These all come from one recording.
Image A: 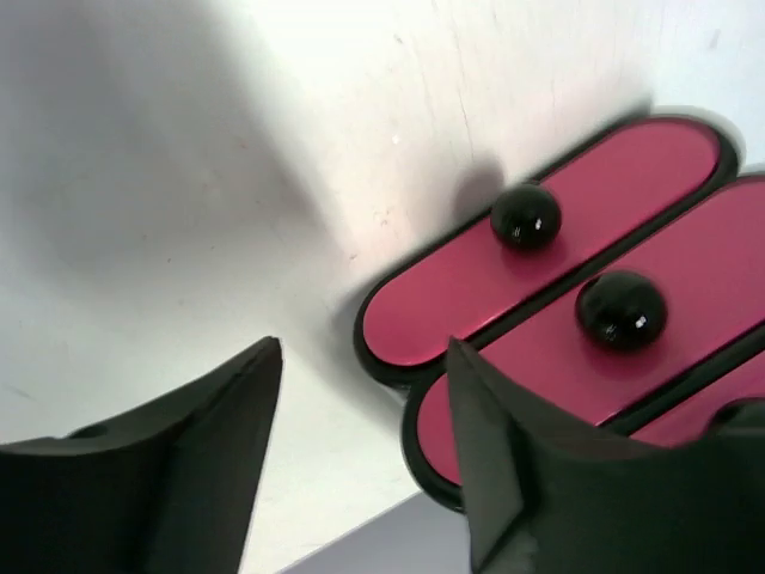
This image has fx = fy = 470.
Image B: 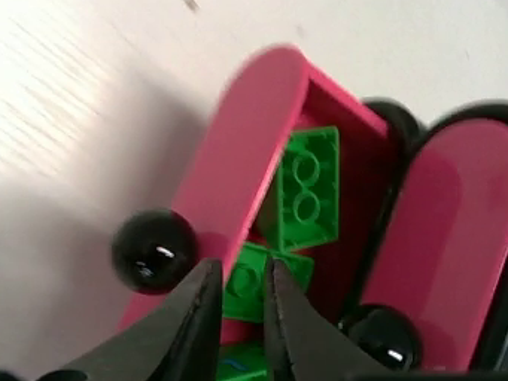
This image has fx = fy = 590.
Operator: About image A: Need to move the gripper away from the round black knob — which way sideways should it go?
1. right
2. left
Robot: 2.
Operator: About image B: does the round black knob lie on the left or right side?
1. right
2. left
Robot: 2.
